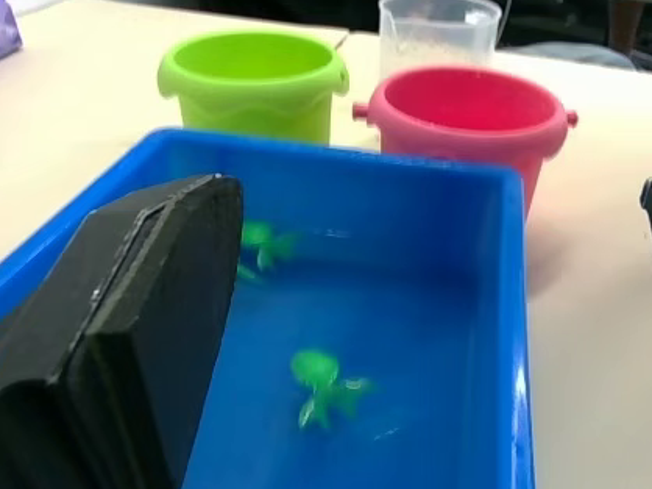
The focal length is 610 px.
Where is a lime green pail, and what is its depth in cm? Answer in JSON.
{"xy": [289, 96], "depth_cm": 34.7}
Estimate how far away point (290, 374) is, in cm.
25.0
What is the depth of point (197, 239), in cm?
7.4
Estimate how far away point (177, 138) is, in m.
0.308
